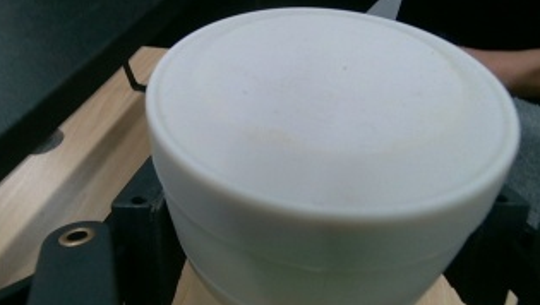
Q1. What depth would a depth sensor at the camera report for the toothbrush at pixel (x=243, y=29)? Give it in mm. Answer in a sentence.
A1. This photo doesn't show any toothbrush.

Q2. What's the distance from my viewpoint to the white lid at pixel (x=331, y=131)? Give it in mm. Tell me briefly.
A2. About 61 mm.

Q3. Pixel (x=62, y=172) is how far from the camera? Give it in mm. Tell me briefly.
A3. Around 425 mm.

Q4. distance from pixel (x=57, y=261) to pixel (x=477, y=112)? Give it in mm. Tell me briefly.
A4. Around 76 mm, point to point.

